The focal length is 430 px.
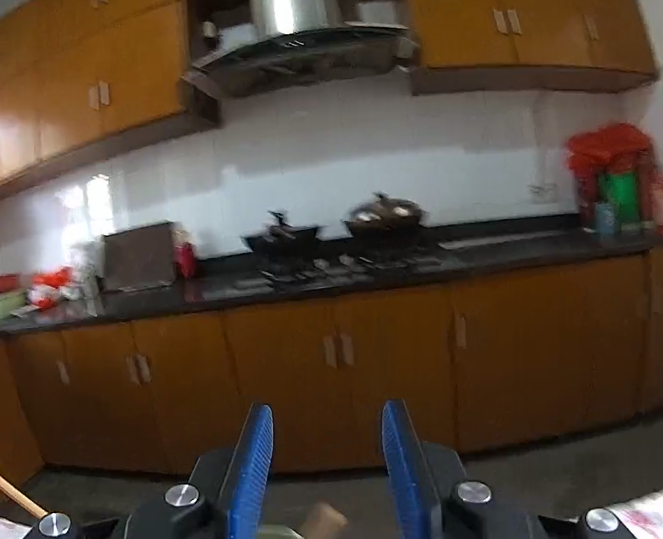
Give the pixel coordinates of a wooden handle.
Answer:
[15, 496]

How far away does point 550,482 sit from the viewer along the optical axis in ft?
3.905

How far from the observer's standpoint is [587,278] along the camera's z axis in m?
1.287

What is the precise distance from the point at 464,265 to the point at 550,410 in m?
0.634

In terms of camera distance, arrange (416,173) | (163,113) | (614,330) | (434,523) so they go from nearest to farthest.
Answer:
(434,523) < (614,330) < (163,113) < (416,173)

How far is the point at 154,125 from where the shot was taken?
5.247ft

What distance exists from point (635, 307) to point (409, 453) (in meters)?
1.609

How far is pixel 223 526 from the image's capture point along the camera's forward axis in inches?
2.84

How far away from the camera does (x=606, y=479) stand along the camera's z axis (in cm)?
111.2

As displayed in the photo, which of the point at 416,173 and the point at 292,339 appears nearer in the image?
the point at 292,339

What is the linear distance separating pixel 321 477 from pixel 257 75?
1589 mm

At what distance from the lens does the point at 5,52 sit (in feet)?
4.999

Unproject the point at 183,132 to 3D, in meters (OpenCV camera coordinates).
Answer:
(-0.669, -0.633, 1.819)

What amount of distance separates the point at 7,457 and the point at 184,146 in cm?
164.6

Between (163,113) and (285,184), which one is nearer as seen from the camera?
(163,113)

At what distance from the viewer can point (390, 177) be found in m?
1.846

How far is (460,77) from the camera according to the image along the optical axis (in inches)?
61.22

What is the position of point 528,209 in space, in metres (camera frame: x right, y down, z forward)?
(0.892, -0.285, 1.808)
